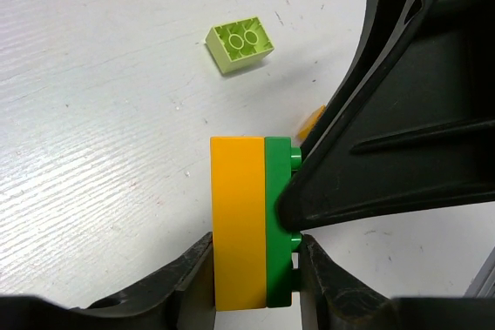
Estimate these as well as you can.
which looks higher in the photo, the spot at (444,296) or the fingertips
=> the fingertips
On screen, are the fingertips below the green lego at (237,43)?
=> yes
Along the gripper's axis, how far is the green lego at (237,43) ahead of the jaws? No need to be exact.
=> around 0.20 meters
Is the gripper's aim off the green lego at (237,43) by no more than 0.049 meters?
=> yes
